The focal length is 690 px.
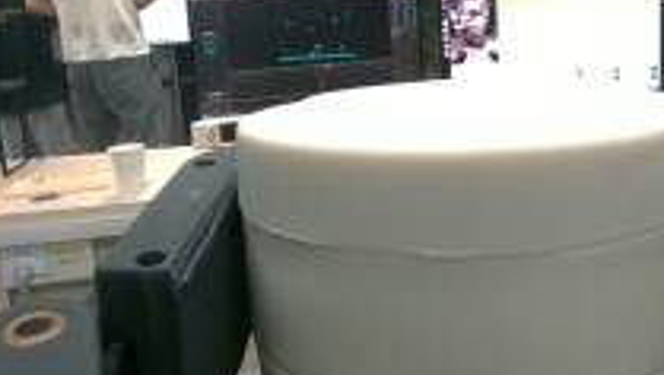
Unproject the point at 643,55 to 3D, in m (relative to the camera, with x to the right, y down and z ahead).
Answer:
(0.755, -0.318, 1.587)

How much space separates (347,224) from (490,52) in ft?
5.402

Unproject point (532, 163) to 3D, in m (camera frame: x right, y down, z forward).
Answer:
(0.018, -0.002, 0.062)

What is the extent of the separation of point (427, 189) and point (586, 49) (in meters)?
1.686

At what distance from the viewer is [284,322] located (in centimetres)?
7.7

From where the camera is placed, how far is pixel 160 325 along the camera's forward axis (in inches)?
2.89

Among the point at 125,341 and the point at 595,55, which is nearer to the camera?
the point at 125,341

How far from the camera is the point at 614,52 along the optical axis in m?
1.593

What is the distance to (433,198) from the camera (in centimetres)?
6.3

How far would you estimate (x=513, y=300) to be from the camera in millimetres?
64

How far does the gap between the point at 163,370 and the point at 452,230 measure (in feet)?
0.111

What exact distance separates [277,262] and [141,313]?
1.5 centimetres

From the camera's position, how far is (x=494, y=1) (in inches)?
63.21

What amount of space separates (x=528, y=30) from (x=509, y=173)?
165.8cm

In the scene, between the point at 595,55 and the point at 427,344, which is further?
the point at 595,55

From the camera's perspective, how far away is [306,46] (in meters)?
1.648

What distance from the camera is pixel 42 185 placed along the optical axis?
149.1 cm

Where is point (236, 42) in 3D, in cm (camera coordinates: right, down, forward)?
(-21.8, -33.8, 162.1)

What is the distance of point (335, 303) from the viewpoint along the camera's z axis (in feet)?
0.231
